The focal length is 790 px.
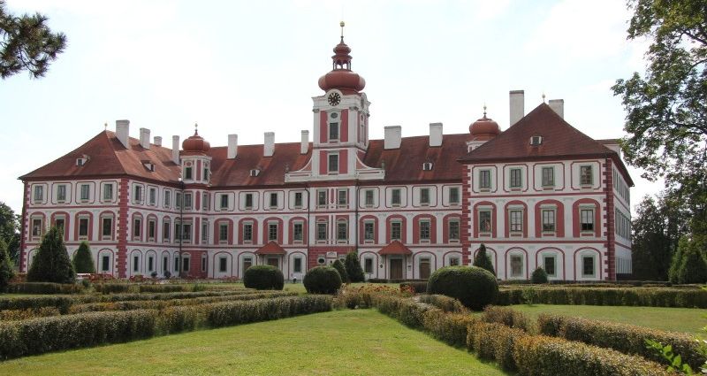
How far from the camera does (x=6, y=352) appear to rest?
14.1 meters

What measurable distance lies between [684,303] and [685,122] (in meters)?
9.48

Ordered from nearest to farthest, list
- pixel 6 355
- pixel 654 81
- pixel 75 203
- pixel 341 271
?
pixel 6 355 < pixel 654 81 < pixel 341 271 < pixel 75 203

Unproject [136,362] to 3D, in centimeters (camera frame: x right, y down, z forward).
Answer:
(-379, 305, 1379)

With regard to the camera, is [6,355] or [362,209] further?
[362,209]

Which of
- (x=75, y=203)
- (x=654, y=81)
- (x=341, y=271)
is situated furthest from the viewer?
(x=75, y=203)

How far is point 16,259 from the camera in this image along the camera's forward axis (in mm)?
73812

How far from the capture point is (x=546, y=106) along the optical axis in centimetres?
4681

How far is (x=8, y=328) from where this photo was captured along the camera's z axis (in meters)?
14.1

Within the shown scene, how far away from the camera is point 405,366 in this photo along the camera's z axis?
1360cm

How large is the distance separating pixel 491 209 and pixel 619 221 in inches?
318

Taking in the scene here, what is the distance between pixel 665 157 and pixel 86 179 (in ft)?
138

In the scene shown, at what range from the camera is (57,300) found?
2278cm

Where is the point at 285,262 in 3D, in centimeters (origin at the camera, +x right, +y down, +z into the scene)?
(-501, 543, 5772)

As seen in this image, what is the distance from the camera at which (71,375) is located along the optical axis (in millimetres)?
12453

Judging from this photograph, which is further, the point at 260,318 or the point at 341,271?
the point at 341,271

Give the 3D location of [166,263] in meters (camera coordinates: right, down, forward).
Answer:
(-13.58, 5.46, 57.28)

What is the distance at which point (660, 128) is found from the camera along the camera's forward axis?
21.5 meters

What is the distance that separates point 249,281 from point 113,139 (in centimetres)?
2720

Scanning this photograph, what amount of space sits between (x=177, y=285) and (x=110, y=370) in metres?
23.0

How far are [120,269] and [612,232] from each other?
31092 millimetres

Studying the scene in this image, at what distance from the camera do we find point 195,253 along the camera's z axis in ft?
194

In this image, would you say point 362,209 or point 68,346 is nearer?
point 68,346
